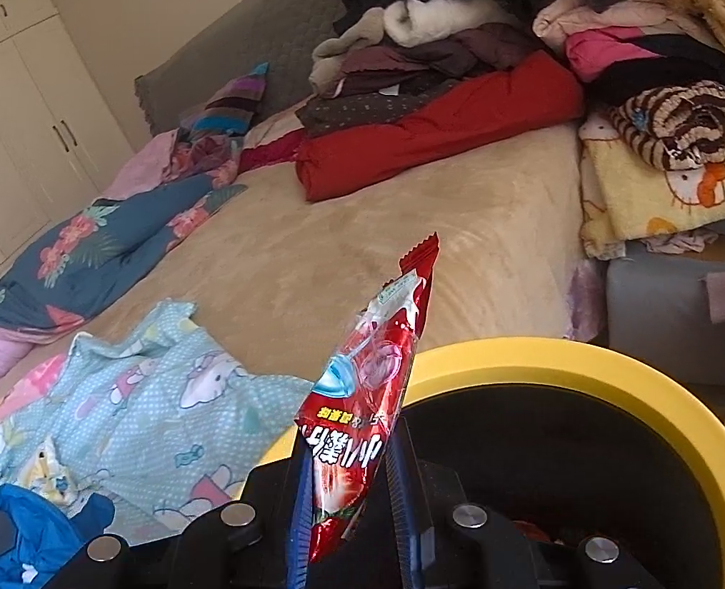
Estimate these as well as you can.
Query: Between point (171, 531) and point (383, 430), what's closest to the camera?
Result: point (383, 430)
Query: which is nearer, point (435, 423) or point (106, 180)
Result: point (435, 423)
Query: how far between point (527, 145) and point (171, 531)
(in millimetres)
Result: 648
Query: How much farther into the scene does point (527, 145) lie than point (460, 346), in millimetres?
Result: 346
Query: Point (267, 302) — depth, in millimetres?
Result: 521
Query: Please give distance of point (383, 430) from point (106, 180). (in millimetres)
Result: 3212
